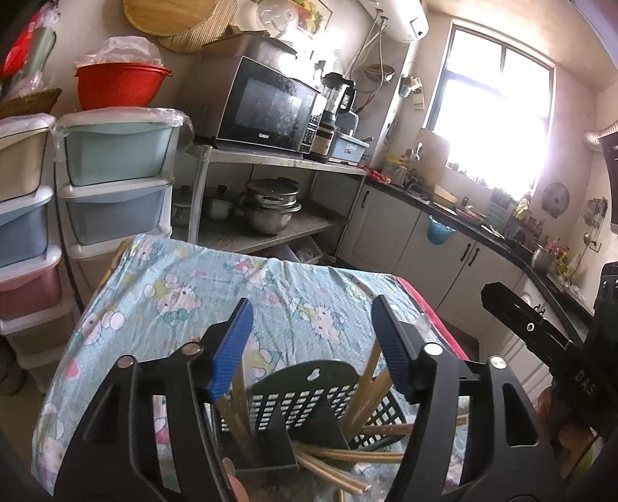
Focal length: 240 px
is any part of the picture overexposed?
yeah, the window is blown out

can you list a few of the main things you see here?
microwave, pots, plastic drawers, red bowl, utensil holder, chopsticks

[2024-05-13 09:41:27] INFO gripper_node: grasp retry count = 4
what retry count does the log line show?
4 retries

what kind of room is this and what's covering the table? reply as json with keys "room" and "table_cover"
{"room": "kitchen", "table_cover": "light blue cloth with a cartoon animal print"}

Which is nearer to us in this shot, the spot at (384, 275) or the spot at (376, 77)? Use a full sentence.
The nearer to the camera, of the spot at (384, 275) and the spot at (376, 77), is the spot at (384, 275).

